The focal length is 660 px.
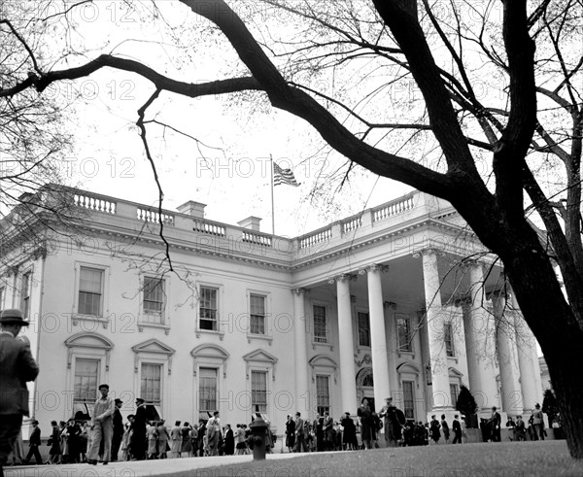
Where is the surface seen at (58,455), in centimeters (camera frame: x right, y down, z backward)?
(-766, 713, -2173)

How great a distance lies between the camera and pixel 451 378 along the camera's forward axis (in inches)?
1479

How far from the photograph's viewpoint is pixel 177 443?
24.8 meters

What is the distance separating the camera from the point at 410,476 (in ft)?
25.2

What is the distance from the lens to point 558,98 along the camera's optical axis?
12.2 m

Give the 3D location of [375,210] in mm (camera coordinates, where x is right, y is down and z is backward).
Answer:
(3927, -1316, -30859)

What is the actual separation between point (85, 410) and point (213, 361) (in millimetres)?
6605

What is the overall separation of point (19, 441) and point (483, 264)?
19768 millimetres

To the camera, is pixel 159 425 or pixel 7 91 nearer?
pixel 7 91

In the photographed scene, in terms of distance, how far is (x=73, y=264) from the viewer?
25922 mm

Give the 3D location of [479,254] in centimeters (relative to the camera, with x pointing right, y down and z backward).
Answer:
(380, 31, -1334)

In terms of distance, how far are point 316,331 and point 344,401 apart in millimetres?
4897

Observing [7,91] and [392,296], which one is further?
[392,296]

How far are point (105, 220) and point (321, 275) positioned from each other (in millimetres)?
11068

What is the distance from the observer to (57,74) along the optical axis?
9086mm

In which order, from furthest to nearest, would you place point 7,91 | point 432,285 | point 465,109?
point 432,285
point 465,109
point 7,91

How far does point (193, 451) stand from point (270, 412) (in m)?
6.57

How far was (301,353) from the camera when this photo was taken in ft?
108

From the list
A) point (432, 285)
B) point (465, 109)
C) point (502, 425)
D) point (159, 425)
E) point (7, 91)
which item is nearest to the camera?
point (7, 91)

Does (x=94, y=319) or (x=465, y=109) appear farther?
(x=94, y=319)

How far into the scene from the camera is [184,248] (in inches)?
1166

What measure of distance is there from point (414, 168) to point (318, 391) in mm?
27466

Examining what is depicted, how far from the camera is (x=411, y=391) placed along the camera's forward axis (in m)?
37.5
